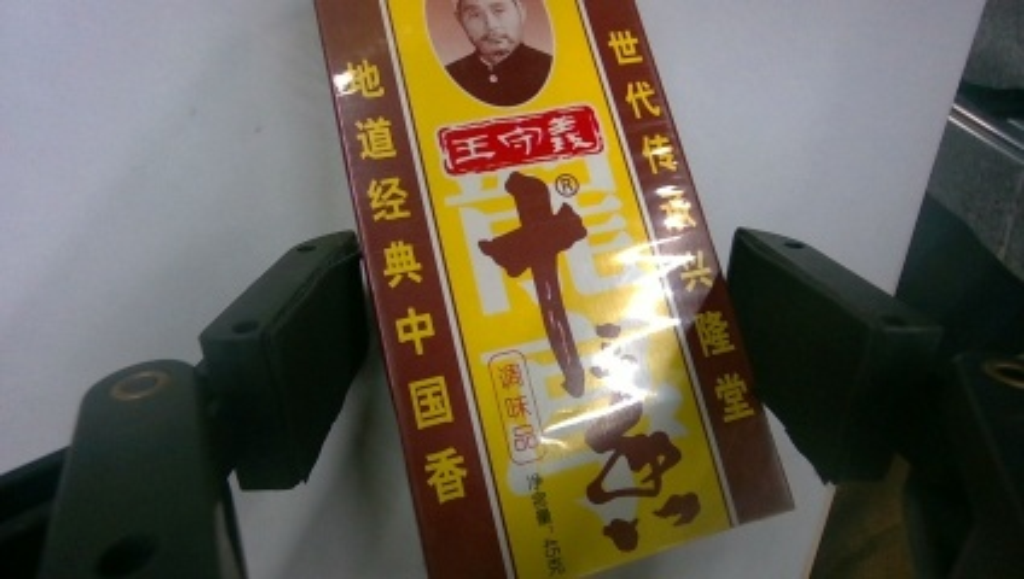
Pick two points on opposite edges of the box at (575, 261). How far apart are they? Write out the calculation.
True size: about 5.6 cm
Edges: (374, 303), (708, 234)
Size in the image = sqrt((708 - 374)^2 + (303 - 234)^2) = 341 px
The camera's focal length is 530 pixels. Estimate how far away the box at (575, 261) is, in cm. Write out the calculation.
Distance from the camera = focal length * true size / size in the image = 530 * 5.6 / 341 = 8.7 cm
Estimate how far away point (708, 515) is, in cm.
8.2
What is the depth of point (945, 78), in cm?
14.1
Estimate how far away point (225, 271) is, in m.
0.10
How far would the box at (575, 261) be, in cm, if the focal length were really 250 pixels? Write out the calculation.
Distance from the camera = focal length * true size / size in the image = 250 * 5.6 / 341 = 4.1 cm
